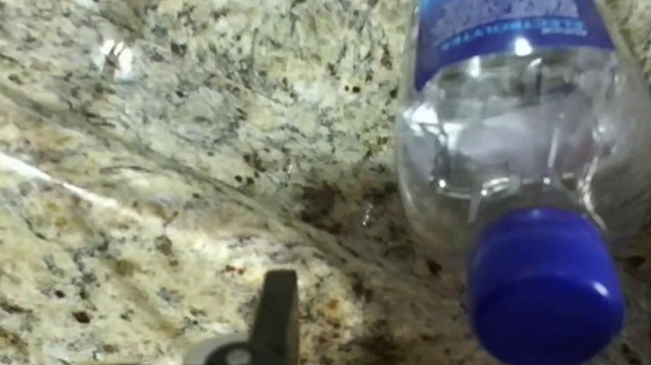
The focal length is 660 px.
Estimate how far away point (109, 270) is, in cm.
21.9
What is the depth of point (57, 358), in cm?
25.1
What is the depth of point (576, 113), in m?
0.150
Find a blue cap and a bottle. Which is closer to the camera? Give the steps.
Blue cap: at (547, 299), depth: about 12.5 cm
Bottle: at (527, 127), depth: about 15.2 cm
Depths: 12.5 < 15.2
Closer: blue cap
